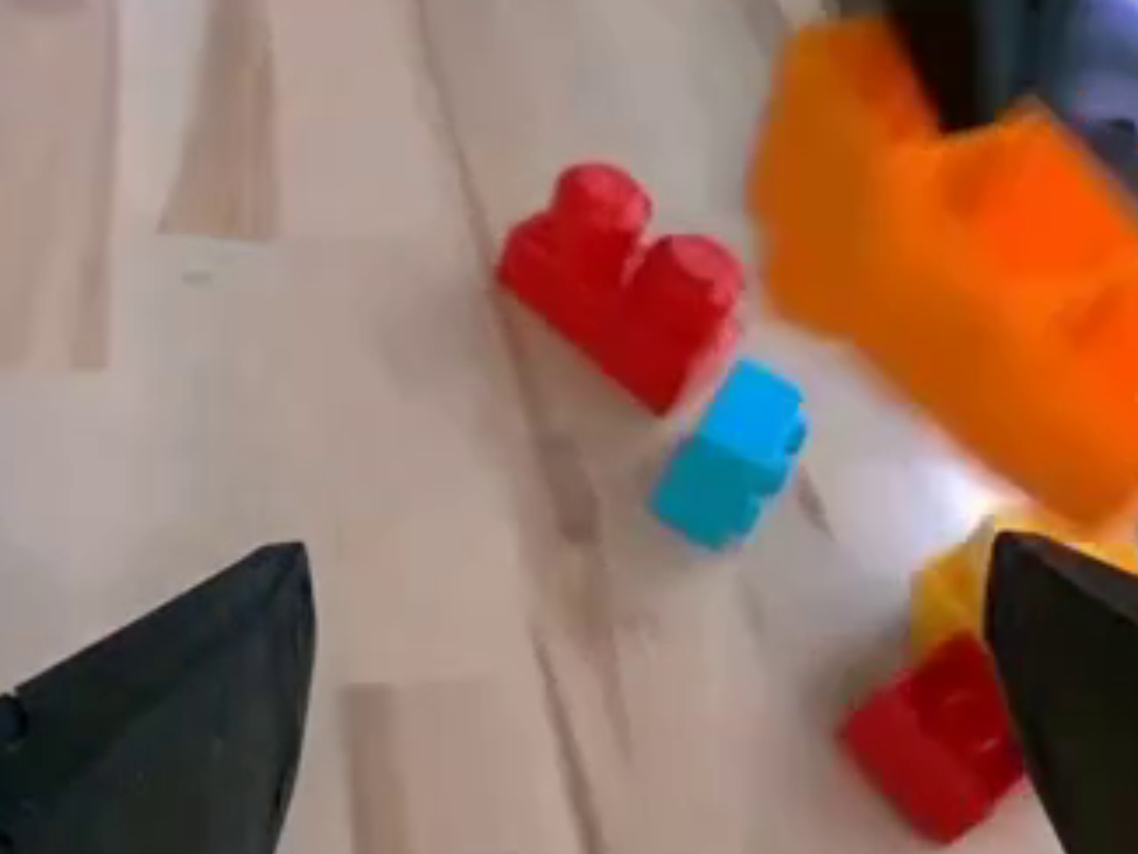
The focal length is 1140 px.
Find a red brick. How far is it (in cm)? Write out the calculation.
Pixel: (628, 281)
Edge pixels: (575, 347), (671, 236)
Span in pixels = sqrt((671 - 575)^2 + (347 - 236)^2) = 147 px
True span ≈ 4.0 cm
Distance = focal length * true span / span in pixels = 1140 * 4.0 / 147 = 31.0 cm
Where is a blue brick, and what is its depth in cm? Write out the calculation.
Pixel: (733, 453)
Edge pixels: (683, 538), (789, 382)
Span in pixels = sqrt((789 - 683)^2 + (538 - 382)^2) = 189 px
True span ≈ 4.6 cm
Distance = focal length * true span / span in pixels = 1140 * 4.6 / 189 = 27.7 cm
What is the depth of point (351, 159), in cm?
33.8
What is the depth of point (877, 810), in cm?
24.9
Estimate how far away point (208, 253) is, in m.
0.29
